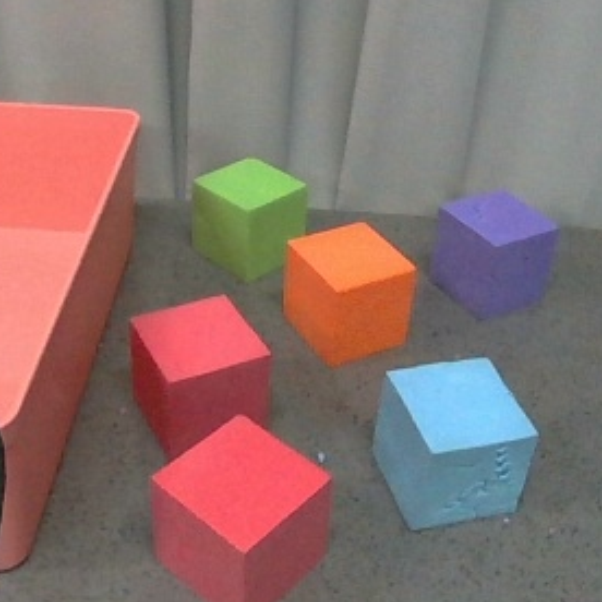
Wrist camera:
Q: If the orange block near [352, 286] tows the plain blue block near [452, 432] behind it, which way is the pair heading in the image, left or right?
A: left
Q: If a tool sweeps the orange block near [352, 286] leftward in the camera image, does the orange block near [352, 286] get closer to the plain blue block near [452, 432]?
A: no
